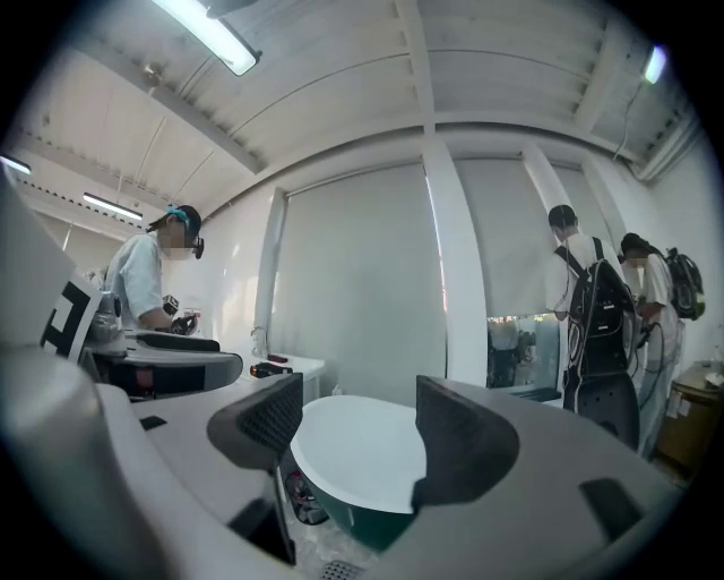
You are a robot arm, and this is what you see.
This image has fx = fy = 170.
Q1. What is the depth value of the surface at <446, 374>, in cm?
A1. 100.9 centimeters.

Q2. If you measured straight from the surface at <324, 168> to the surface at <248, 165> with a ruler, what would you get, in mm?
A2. 861 millimeters.

